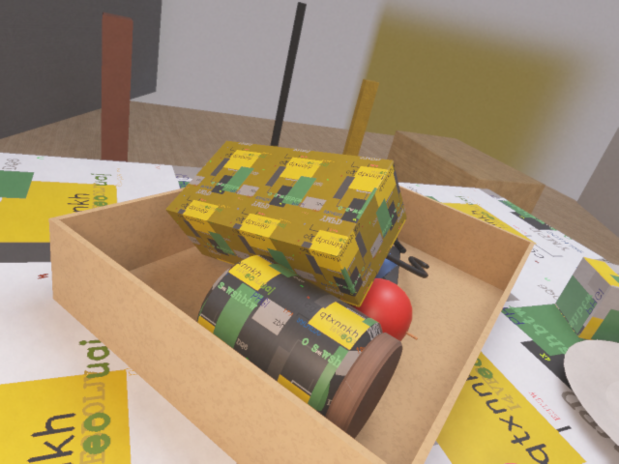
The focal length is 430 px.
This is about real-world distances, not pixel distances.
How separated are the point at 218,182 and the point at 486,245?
347 mm

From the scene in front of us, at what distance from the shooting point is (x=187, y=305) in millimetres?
380

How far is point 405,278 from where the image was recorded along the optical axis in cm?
51.2

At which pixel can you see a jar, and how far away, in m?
(303,339), 0.263 m

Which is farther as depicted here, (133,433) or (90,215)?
(90,215)

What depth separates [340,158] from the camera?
345mm

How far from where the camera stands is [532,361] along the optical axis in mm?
430

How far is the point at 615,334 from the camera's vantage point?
483mm

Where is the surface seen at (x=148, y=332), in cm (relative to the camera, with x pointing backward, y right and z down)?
(-28.5, -10.6, 6.6)

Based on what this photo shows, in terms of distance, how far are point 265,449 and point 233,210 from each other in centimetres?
17.7

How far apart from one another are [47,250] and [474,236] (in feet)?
1.562

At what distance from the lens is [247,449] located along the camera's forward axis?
0.257 m

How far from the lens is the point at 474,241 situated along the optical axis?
545 mm

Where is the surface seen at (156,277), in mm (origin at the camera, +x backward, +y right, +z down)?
(-405, -144, 43)

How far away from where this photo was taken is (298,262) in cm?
32.0

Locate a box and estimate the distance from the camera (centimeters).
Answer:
(296, 213), 32.0 centimeters

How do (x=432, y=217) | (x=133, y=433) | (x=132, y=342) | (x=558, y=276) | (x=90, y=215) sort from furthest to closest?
(x=558, y=276), (x=432, y=217), (x=90, y=215), (x=132, y=342), (x=133, y=433)

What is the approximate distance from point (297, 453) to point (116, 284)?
0.161m

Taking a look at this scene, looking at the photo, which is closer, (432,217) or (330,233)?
(330,233)
